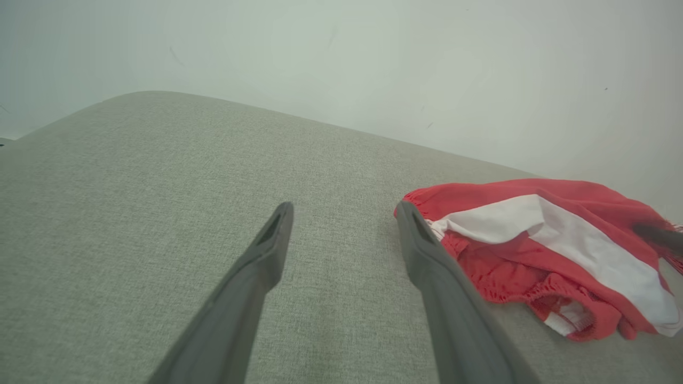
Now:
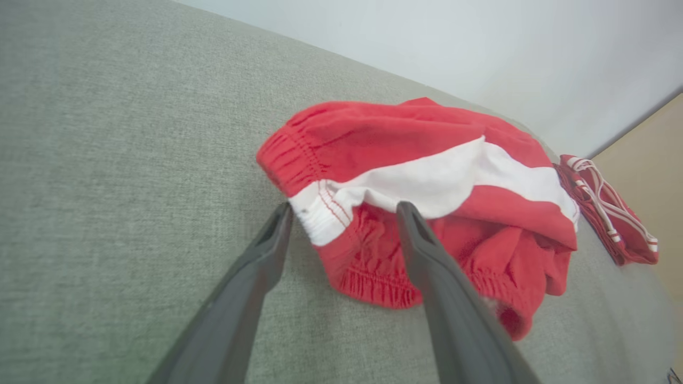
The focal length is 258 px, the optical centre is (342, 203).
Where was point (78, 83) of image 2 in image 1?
[310, 172]
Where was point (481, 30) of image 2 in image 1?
[556, 116]
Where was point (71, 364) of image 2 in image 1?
[333, 294]
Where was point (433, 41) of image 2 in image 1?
[511, 129]
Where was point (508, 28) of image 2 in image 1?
[583, 111]
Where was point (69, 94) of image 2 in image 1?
[308, 177]
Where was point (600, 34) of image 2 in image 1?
out of view
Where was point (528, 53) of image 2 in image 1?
[611, 129]
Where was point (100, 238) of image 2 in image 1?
[337, 242]
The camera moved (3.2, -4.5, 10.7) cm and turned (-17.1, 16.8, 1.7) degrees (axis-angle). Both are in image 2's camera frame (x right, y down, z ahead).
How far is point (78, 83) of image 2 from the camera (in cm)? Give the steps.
In image 1: (310, 172)
Lens distortion: too large to triangulate
Depth ≈ 13.5 cm
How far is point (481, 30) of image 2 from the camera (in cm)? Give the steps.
In image 1: (556, 116)
Lens distortion: too large to triangulate
Depth ≈ 54.5 cm
